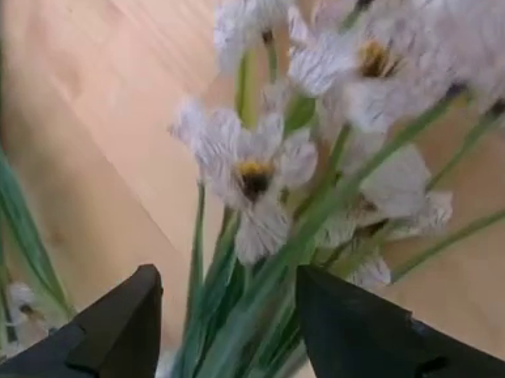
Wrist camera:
Lining my fingers up with the thin green stem at (484, 221) takes a sideways move of 61 millimeters to the right.
The estimated depth of the thin green stem at (484, 221) from the camera is 104 millimeters.
In the camera picture, the jaws need to travel toward the thin green stem at (484, 221) by going up.
